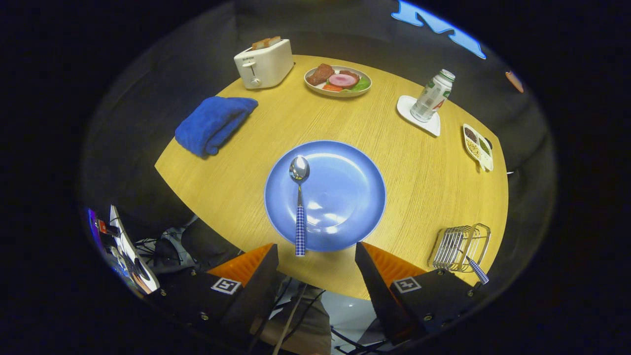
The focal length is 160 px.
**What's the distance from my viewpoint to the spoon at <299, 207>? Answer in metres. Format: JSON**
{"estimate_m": 0.27}

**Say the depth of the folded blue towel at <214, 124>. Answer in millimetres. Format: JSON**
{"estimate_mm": 280}

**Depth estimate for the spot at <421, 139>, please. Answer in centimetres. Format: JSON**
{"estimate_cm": 33}

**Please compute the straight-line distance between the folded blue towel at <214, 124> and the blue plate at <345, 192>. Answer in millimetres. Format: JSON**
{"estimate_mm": 325}

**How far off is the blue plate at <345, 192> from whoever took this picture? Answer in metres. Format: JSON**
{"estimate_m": 0.28}

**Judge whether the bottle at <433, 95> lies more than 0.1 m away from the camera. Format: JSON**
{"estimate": true}

